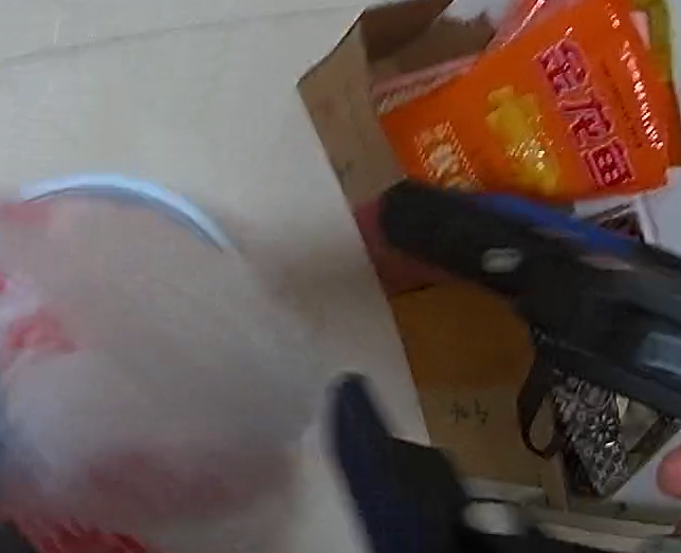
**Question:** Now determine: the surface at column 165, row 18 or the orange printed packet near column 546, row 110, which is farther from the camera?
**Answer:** Of the pair the surface at column 165, row 18 and the orange printed packet near column 546, row 110, the one farther out is the surface at column 165, row 18.

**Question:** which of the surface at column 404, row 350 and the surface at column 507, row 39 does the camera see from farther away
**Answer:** Between the surface at column 404, row 350 and the surface at column 507, row 39, the greater distance from the camera belongs to the surface at column 404, row 350.

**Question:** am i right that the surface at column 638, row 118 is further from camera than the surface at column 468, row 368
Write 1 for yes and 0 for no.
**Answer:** 0

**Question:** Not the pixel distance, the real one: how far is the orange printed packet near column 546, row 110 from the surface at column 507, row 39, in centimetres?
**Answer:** In the real scene, the orange printed packet near column 546, row 110 and the surface at column 507, row 39 are separated by 8.6 centimetres, point to point.

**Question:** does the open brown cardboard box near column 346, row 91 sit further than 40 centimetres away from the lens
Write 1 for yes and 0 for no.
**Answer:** 1

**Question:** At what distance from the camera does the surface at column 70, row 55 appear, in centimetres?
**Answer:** From the viewpoint of this photo, the surface at column 70, row 55 is 72.6 centimetres away.

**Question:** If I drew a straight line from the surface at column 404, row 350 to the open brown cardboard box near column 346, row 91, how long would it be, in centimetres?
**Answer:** The estimated distance from the open brown cardboard box near column 346, row 91 to the surface at column 404, row 350 is 35.4 centimetres.

